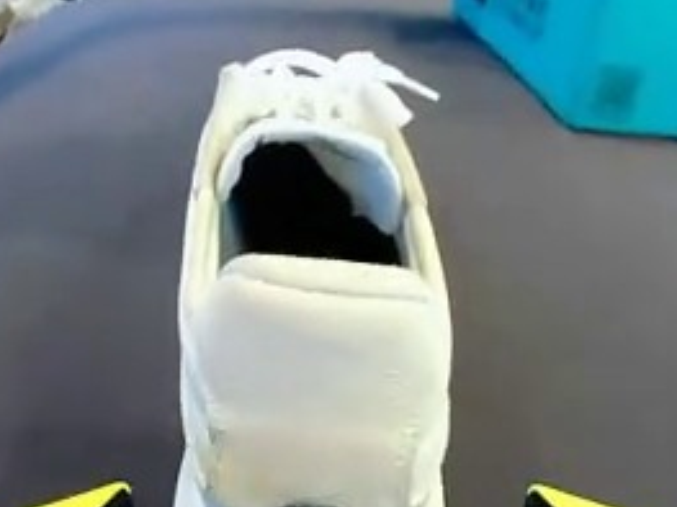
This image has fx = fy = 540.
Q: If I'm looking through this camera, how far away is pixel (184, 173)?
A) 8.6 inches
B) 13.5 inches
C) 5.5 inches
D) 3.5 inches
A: B)
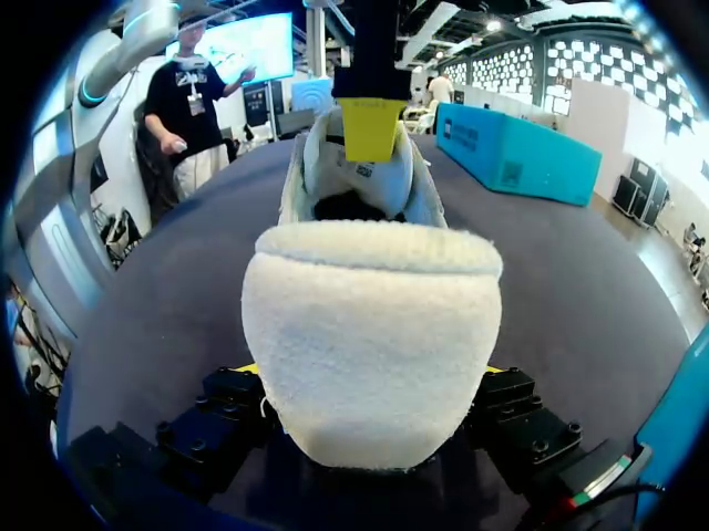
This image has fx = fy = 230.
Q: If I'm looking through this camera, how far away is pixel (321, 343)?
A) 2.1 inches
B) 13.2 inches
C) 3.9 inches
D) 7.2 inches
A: A)
